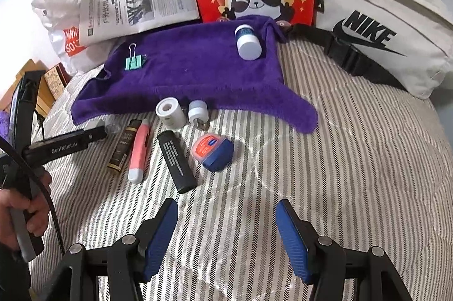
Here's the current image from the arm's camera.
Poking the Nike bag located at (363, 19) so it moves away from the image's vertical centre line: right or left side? left
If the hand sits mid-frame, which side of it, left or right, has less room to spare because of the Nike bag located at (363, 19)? right
